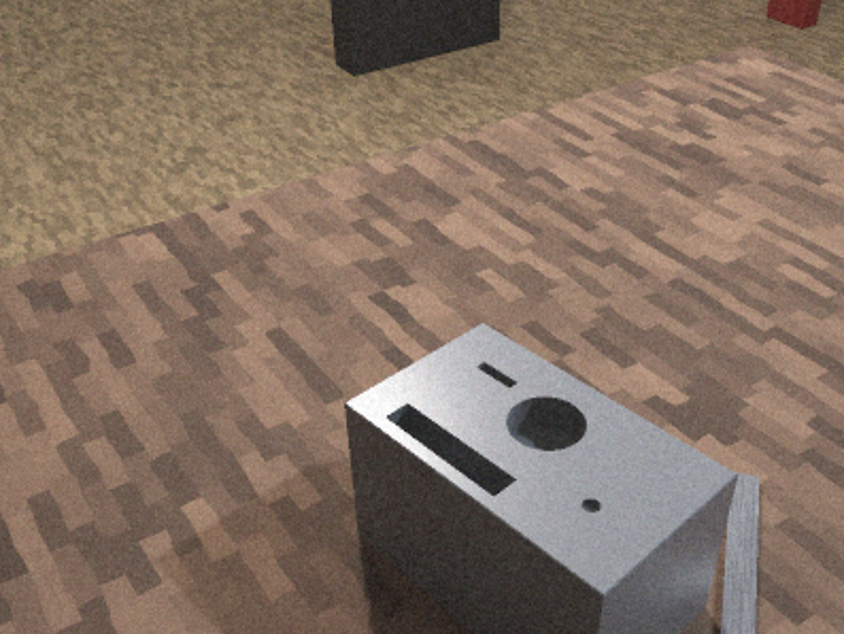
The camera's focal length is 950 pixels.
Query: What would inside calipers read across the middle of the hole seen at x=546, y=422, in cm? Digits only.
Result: 3.0
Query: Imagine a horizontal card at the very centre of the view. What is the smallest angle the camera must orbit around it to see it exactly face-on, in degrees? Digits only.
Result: 54
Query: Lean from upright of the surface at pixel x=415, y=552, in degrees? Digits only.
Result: 0
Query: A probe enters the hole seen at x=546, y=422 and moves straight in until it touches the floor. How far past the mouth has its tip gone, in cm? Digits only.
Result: 1.6
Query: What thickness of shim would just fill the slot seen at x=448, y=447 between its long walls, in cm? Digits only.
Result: 1.2
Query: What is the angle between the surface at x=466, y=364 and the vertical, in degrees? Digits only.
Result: 89
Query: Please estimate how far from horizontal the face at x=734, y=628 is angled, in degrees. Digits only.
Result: 0
